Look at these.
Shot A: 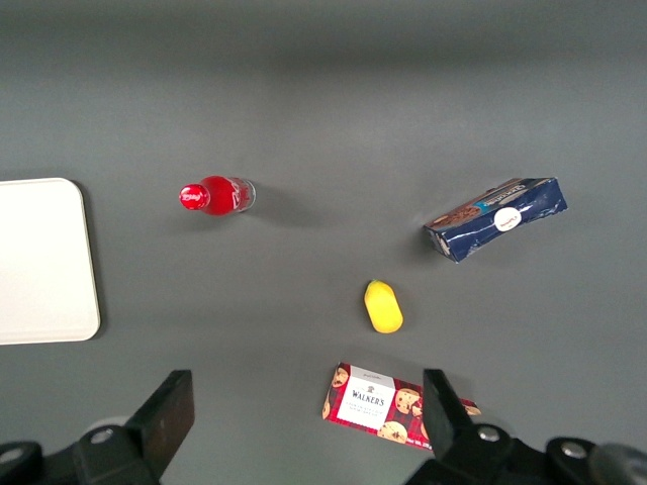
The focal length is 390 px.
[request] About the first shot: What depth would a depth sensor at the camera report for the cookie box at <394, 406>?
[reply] approximately 22.9 inches
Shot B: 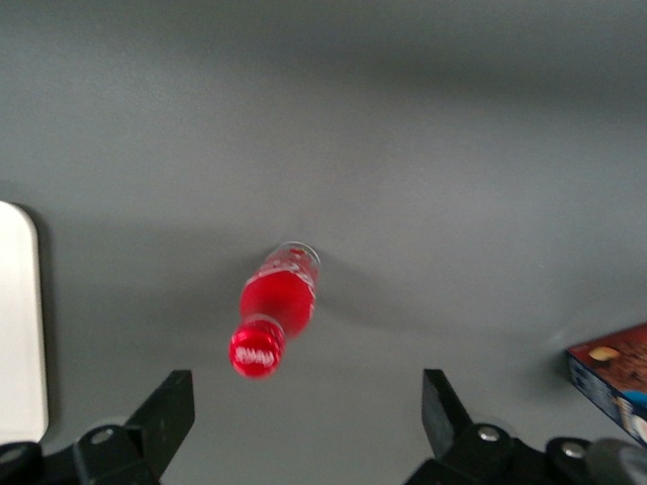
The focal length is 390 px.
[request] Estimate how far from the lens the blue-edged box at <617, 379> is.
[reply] approximately 13.5 inches
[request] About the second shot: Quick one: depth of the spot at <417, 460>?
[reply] approximately 16.4 inches
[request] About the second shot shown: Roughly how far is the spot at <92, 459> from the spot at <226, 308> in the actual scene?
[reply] approximately 11.8 inches
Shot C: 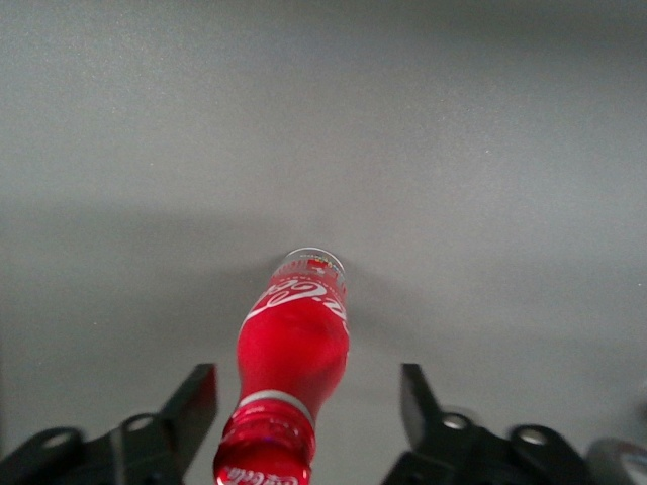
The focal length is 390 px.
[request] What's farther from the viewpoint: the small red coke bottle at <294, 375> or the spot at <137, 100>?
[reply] the spot at <137, 100>
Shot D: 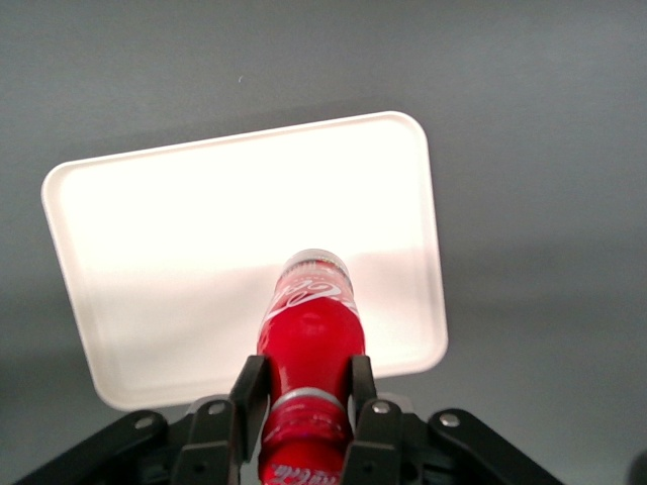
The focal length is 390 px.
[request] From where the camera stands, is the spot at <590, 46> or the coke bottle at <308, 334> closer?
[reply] the coke bottle at <308, 334>
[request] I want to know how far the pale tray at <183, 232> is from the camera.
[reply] approximately 14.9 inches
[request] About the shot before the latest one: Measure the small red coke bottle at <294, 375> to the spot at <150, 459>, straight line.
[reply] approximately 2.4 inches
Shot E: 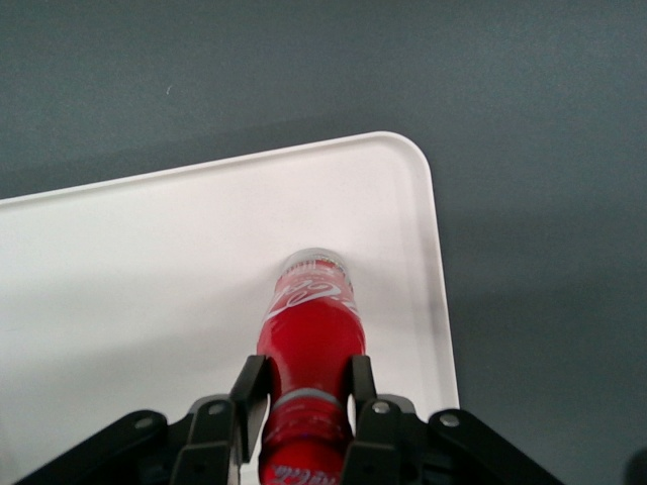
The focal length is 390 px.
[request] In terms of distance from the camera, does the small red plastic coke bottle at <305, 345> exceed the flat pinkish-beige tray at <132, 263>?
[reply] no
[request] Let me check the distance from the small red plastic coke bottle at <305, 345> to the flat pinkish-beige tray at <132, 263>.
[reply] approximately 7.4 inches
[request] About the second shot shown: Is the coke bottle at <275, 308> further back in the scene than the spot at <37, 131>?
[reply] no
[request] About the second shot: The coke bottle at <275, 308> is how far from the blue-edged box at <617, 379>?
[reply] approximately 12.5 inches
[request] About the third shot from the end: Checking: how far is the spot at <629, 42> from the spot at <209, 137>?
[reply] approximately 10.9 inches
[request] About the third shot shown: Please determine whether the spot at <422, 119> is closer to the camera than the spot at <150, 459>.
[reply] no
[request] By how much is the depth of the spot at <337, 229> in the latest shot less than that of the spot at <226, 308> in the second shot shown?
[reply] 4.4 inches
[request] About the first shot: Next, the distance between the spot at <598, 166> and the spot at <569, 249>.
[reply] approximately 5.1 inches
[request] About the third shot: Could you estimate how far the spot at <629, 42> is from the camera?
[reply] approximately 9.7 inches
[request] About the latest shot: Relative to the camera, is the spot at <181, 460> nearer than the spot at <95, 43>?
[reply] yes
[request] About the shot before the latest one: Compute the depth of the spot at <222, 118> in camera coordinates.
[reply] approximately 14.1 inches
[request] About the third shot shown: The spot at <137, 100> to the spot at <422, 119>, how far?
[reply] approximately 7.3 inches
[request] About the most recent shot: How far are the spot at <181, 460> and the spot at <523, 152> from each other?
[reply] approximately 10.9 inches
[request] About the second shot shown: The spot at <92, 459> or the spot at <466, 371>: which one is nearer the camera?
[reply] the spot at <92, 459>
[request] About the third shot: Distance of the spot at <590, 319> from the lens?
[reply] approximately 11.1 inches
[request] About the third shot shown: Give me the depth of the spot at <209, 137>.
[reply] approximately 10.1 inches
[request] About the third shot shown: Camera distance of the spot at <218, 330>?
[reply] approximately 11.1 inches
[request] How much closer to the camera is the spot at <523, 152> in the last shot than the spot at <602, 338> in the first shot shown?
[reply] 13.4 inches
